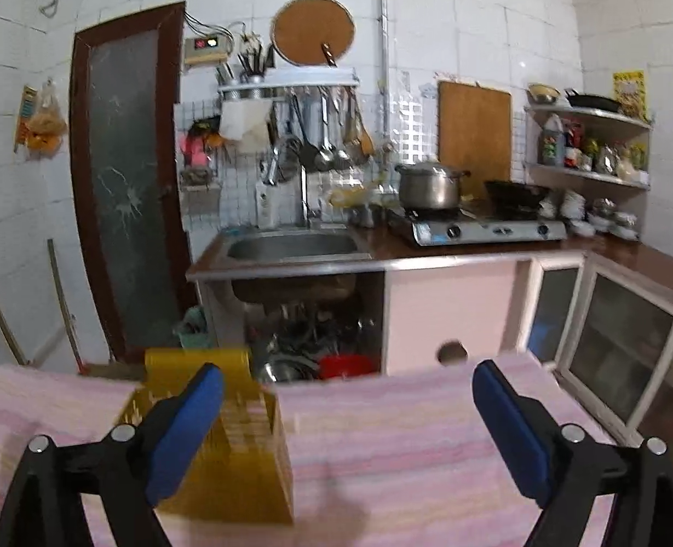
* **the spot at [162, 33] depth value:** 1118 mm.
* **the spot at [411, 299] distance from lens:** 1112 mm.
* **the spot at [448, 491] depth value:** 292 mm.
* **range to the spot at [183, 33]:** 1136 mm.
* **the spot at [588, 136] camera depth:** 1374 mm.
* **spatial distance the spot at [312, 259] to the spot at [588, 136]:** 1672 mm.
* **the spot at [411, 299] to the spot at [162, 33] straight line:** 1609 mm.
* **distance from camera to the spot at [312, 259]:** 1036 mm.
